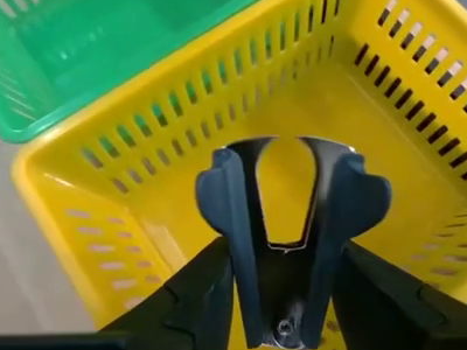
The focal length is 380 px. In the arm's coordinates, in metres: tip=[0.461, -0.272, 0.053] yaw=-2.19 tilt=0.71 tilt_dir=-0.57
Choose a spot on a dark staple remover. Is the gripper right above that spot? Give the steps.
Dark staple remover: pixel (284, 284)
Spot straight below the gripper: (286, 249)
Gap right in the image ≈ -0.001 m
Gap up in the image ≈ -0.011 m
Image right, in the arm's axes = (cos(yaw), sin(yaw)) = (cos(-2.19), sin(-2.19)) = (-0.580, -0.814)
Image up, in the arm's axes = (-sin(yaw), cos(yaw)) = (0.814, -0.580)
Move = gap right * image right + gap up * image up = -0.001 * (-0.580, -0.814) + (-0.011) * (0.814, -0.580) = (-0.008, 0.007) m
Goal = tip + move = (0.461, -0.272) + (-0.008, 0.007) = (0.453, -0.265) m
Length of the move = sqrt((-0.008)^2 + 0.007^2) = 0.011 m
Lined up (within 0.02 m)? 0.011 < 0.02, so yes
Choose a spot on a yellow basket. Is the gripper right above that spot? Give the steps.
Yellow basket: pixel (454, 161)
Spot straight below the gripper: (286, 249)
Gap right in the image ≈ 0.076 m
Gap up in the image ≈ 0.045 m
Image right, in the arm's axes = (cos(yaw), sin(yaw)) = (cos(-2.19), sin(-2.19)) = (-0.580, -0.814)
Image up, in the arm's axes = (-sin(yaw), cos(yaw)) = (0.814, -0.580)
Move = gap right * image right + gap up * image up = 0.076 * (-0.580, -0.814) + 0.045 * (0.814, -0.580) = (-0.007, -0.088) m
Goal = tip + move = (0.461, -0.272) + (-0.007, -0.088) = (0.454, -0.360) m
Length of the move = sqrt((-0.007)^2 + (-0.088)^2) = 0.088 m
Lined up (within 0.02 m)? 0.088 >= 0.02, so no
